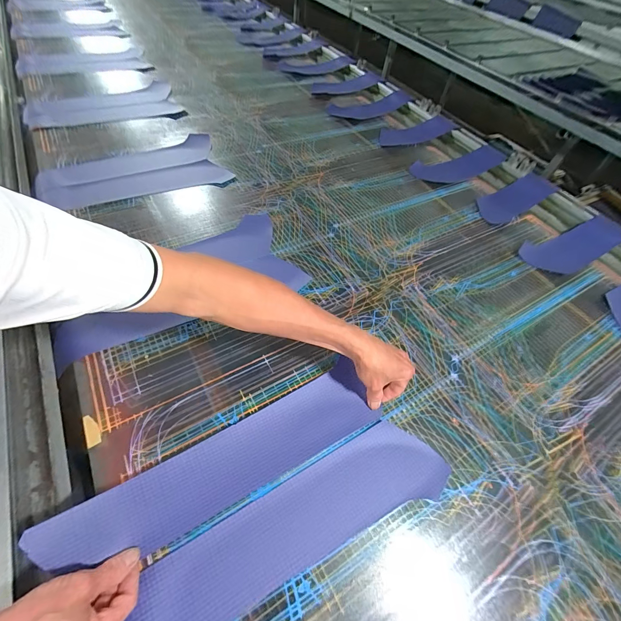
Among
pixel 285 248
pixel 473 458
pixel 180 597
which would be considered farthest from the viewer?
pixel 285 248

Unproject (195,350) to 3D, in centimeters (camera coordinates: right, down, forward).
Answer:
(-19.2, 6.8, 50.8)

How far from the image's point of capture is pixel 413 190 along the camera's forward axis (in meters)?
0.82

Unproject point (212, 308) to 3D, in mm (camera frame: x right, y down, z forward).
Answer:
(-109, -2, 340)

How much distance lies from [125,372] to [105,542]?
0.22 metres

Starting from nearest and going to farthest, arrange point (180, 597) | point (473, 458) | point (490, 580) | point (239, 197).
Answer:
point (180, 597) → point (490, 580) → point (473, 458) → point (239, 197)

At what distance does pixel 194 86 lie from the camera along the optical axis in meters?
1.13

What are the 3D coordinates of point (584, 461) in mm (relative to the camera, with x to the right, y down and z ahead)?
(411, 226, 455)

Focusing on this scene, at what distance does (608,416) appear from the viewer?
499 millimetres

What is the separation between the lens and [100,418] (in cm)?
43.4

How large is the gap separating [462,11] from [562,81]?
2.530ft

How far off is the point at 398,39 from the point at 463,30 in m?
0.33

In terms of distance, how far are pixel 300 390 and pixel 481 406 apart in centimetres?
29.5

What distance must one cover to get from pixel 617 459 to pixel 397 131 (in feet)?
3.24

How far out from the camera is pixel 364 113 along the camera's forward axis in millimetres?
1100

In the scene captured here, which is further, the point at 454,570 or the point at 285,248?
the point at 285,248

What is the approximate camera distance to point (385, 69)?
2148 mm

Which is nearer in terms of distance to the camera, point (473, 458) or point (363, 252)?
point (473, 458)

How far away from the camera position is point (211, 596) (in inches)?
13.32

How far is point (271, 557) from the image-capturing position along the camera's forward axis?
36.3 centimetres

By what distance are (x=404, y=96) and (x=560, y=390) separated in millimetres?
1048

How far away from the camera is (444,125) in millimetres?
971

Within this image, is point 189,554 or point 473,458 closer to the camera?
point 189,554
